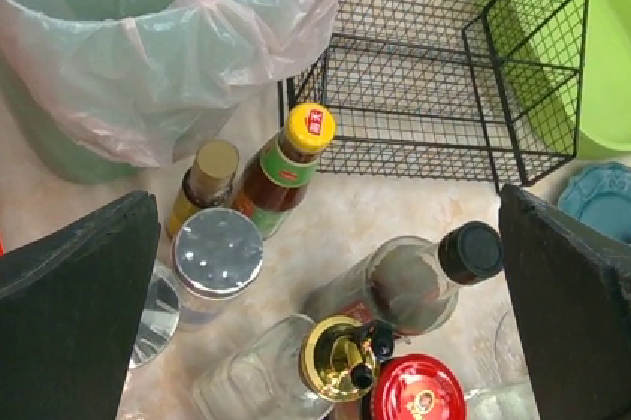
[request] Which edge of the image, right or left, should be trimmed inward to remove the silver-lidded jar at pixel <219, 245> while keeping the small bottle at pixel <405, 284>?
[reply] Left
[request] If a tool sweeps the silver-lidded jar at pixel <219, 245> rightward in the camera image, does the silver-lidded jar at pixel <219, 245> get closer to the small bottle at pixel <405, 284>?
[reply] Yes
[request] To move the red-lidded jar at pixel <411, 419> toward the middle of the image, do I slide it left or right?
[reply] Left
